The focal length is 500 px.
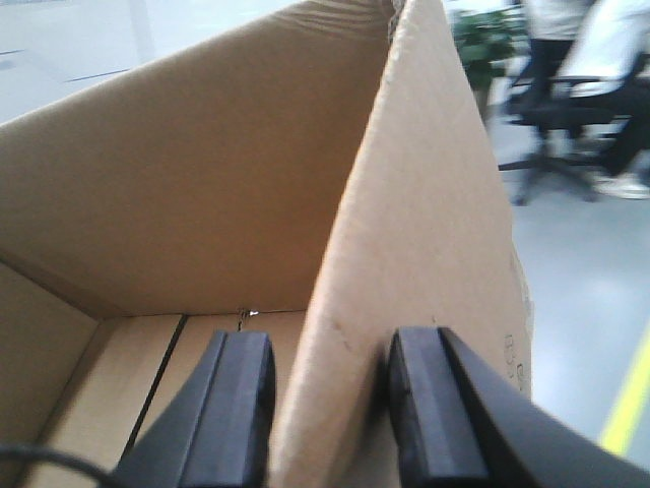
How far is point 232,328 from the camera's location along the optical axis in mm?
411

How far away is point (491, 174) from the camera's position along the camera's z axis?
249 mm

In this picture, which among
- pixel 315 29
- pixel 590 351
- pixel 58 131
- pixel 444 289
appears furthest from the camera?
pixel 590 351

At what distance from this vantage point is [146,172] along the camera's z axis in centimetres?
27.7

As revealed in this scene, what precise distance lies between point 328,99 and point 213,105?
0.054 metres

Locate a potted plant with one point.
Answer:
(482, 35)

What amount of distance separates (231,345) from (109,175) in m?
0.224

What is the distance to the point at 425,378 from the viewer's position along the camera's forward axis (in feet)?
0.289

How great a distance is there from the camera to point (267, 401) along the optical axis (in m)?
0.087

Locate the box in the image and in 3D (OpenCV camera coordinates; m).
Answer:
(203,173), at (-0.065, -0.030, 0.271)

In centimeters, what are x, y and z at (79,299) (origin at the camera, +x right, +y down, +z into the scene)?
(-21.1, 6.2, 43.3)

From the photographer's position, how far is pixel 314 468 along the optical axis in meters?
0.086

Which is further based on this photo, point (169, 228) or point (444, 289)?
point (169, 228)

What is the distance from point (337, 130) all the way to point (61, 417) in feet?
1.137

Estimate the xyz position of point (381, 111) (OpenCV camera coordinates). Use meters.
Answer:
(0.015, -0.030, 0.128)

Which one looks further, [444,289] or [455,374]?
[444,289]

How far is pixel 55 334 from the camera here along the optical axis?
0.430 meters

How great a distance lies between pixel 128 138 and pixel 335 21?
12.8cm

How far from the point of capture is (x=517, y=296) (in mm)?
270
